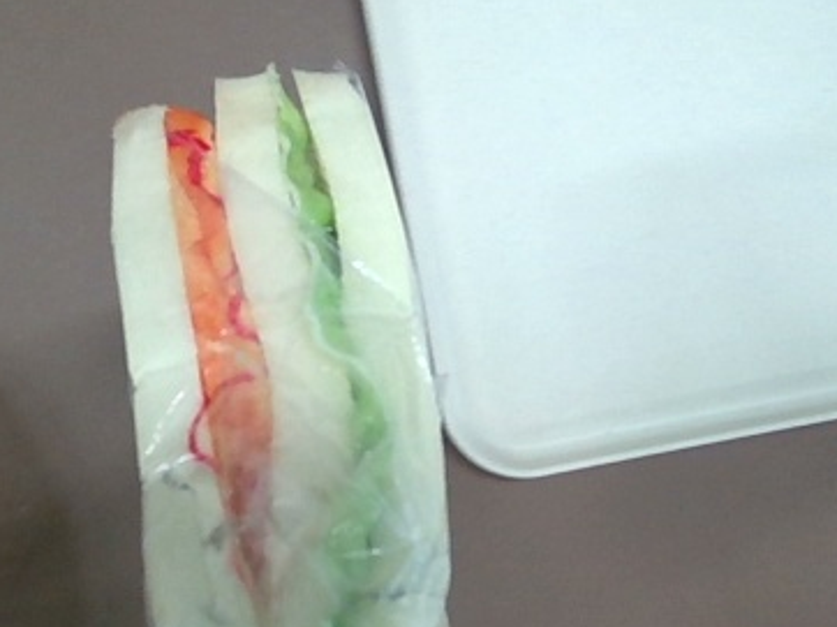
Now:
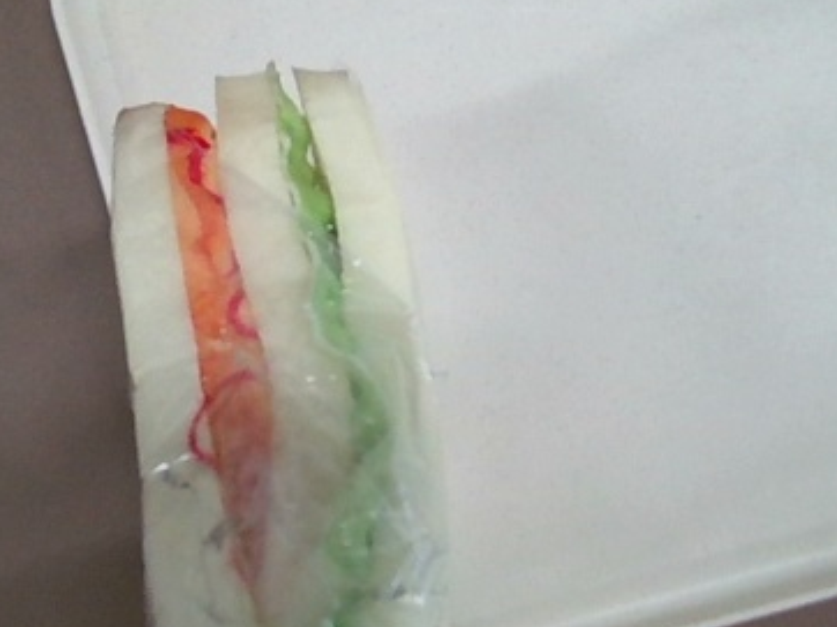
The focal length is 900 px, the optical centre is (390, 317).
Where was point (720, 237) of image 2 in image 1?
out of view
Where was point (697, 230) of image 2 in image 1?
[825, 98]
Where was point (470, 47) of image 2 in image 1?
out of view
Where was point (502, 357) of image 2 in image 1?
[664, 189]
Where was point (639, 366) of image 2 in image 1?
[772, 205]
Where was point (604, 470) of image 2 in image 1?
[739, 288]
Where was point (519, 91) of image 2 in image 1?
out of view
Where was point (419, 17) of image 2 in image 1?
out of view
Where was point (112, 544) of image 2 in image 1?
hidden
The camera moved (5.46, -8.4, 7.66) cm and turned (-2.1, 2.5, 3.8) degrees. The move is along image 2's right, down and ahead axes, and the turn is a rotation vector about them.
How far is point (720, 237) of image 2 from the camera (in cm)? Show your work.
Same point in image 1: out of view, so can't triangulate
Depth by eye ~ 28.5 cm
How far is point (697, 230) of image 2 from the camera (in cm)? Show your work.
Same point in image 1: (825, 98)
Lens distortion: small
With the camera's turn undone = (825, 98) rotated by (2.1, -2.5, -3.8) degrees = (765, 40)
Disparity in y = 40 - 230 = -190 px
Pixels from centre = 40 - 317 = -277 px
Depth = (focal length * move down - pixels from centre * move ahead) / disparity = (900 * (-8.4) - (-277) * 7.66) / (-190) = (-7560 - (-2121.82)) / (-190) = -5438.18 / (-190) = 28.6 cm
